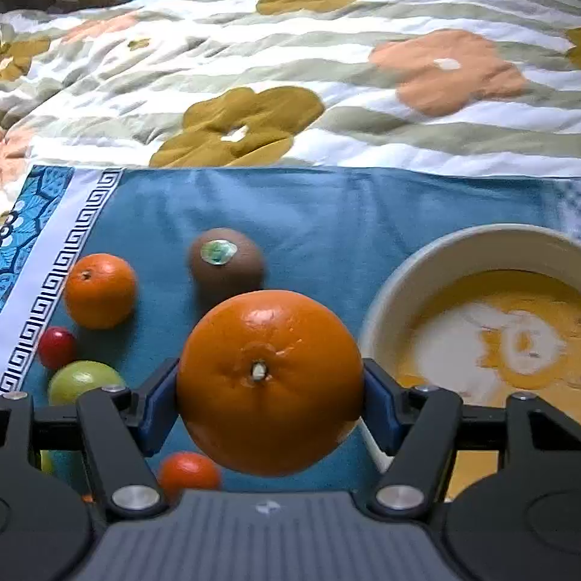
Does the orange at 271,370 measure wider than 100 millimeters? No.
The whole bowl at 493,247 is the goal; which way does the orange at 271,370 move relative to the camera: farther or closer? farther
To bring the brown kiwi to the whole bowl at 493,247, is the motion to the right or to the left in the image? right
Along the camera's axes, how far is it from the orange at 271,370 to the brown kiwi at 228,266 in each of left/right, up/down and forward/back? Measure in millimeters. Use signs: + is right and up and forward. (-26, 23, 187)
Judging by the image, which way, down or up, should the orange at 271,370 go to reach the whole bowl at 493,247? up
